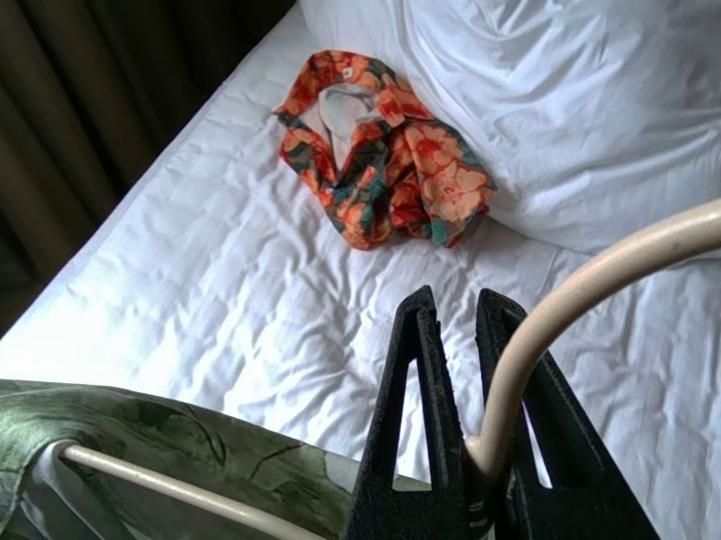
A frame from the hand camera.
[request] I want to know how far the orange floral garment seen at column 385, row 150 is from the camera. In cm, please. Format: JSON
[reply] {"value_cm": 87.6}
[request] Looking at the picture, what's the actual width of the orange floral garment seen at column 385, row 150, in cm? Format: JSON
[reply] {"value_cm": 22.8}
